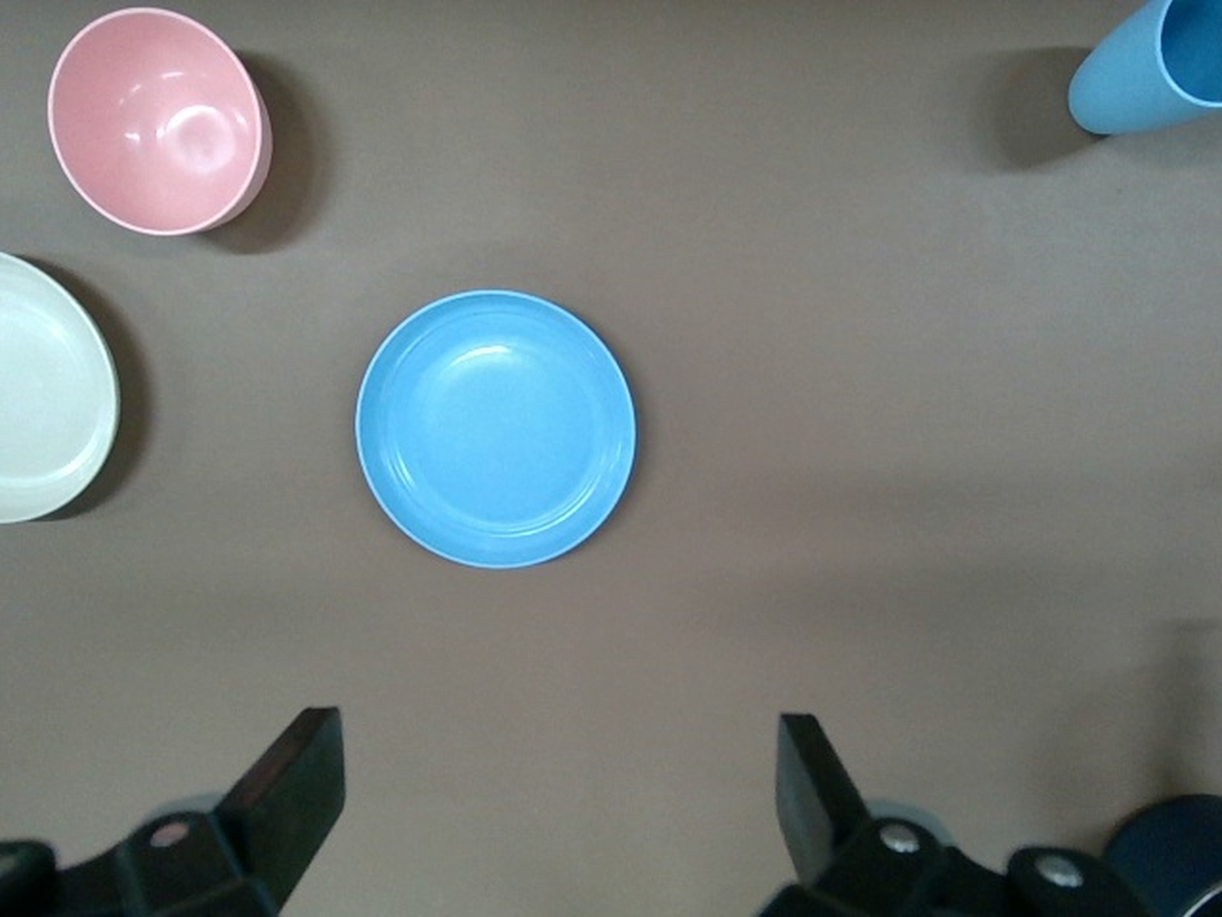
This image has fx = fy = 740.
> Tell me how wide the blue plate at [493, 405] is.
7.8 inches
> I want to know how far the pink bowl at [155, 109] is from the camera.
19.7 inches
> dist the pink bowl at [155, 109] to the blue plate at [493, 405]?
12.0 inches
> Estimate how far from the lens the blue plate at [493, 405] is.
21.1 inches
